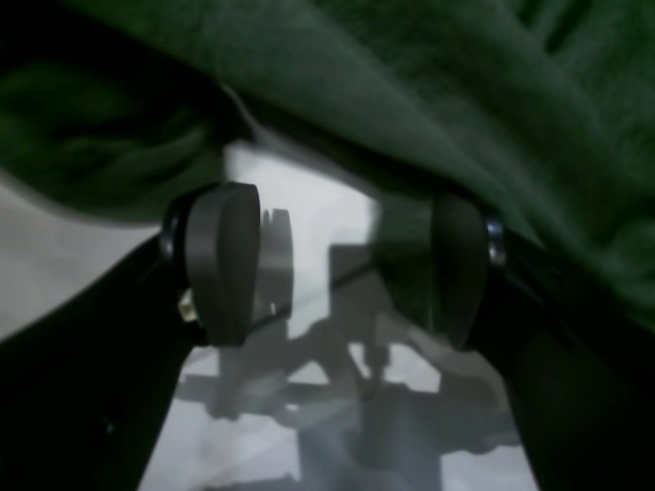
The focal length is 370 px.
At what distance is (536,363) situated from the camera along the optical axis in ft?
0.220

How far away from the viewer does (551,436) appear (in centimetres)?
6.5

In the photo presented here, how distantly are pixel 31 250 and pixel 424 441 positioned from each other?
20.1 centimetres

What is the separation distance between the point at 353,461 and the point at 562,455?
122 millimetres

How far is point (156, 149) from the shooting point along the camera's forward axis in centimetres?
14.3

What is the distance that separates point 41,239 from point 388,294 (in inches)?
6.41

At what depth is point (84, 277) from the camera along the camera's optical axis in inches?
6.99

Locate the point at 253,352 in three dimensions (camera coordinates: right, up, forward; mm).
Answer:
(-32, -47, 167)

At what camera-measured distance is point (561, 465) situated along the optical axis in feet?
0.205

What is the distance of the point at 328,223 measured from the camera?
141 millimetres

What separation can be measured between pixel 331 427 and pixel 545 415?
0.116 m

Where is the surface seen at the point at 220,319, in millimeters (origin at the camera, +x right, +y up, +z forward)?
(-25, -17, 87)

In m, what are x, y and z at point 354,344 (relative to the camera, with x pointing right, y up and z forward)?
(0.011, -0.041, 0.156)

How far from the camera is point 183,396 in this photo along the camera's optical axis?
0.179m

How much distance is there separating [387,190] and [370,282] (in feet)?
0.121

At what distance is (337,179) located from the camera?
5.40 inches

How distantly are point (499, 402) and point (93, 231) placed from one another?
18.5 centimetres

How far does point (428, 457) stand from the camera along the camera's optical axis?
0.514ft
